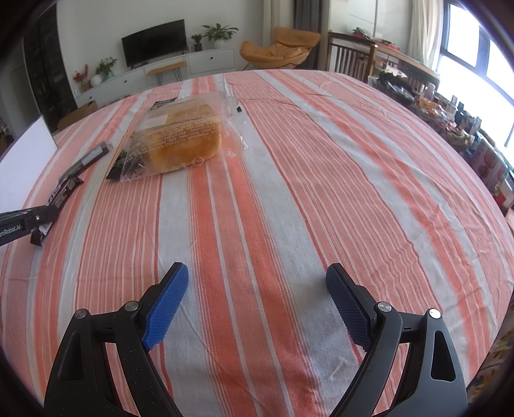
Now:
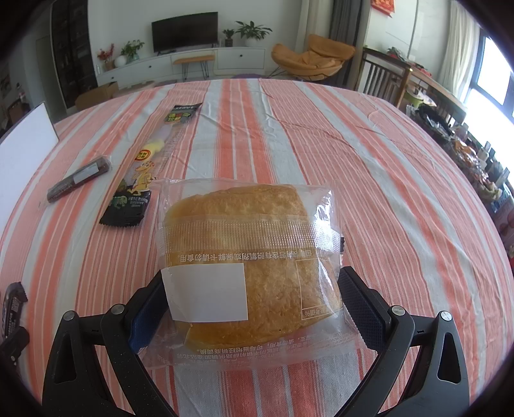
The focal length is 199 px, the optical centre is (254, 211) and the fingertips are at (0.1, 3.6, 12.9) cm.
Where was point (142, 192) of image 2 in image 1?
[138, 153]
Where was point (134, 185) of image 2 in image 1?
[131, 151]
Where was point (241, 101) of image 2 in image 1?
[208, 91]
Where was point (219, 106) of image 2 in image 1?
[191, 97]
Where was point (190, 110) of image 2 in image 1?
[168, 102]
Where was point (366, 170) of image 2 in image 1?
[309, 118]
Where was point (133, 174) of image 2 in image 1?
[130, 145]
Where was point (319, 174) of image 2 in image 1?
[267, 125]
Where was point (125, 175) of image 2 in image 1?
[123, 148]
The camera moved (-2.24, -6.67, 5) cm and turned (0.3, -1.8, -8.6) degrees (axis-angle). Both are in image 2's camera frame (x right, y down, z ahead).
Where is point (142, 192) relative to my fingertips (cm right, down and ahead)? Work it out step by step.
In image 1: (138, 153)
Lens distortion: too large to triangulate
Estimated depth ≈ 13.9 cm
Right of the camera ≈ -8.9 cm
Down from the camera ≈ -1.5 cm
From the fingertips = (right, down, depth) − fingertips = (-8.9, -1.5, 13.9) − (0.1, 3.6, 12.9) = (-9.0, -5.1, 1.0) cm
Between the fingers? no
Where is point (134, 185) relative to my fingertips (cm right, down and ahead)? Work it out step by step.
In image 1: (131, 151)
Lens distortion: too large to triangulate
Estimated depth ≈ 14.2 cm
Right of the camera ≈ -10.0 cm
Down from the camera ≈ -2.2 cm
From the fingertips = (right, down, depth) − fingertips = (-10.0, -2.2, 14.2) − (0.1, 3.6, 12.9) = (-10.1, -5.8, 1.3) cm
Between the fingers? no
